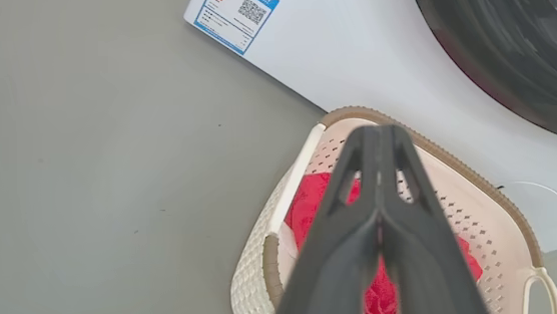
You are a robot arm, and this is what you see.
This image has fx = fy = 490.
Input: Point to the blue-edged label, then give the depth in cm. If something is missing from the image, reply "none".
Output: (236, 8), 59 cm
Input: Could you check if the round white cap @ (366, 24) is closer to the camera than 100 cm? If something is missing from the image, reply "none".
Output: none
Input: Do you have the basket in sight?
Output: Yes.
